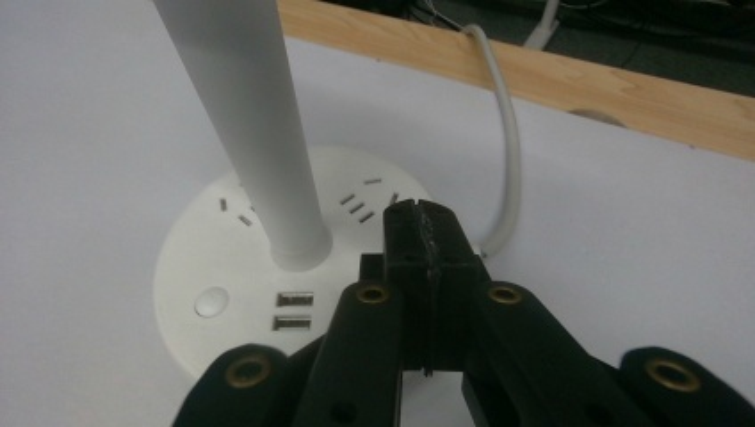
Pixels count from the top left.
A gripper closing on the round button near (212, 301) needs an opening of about 1.1cm.
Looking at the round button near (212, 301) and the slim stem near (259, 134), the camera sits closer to the slim stem.
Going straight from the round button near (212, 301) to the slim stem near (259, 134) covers 7.4cm.
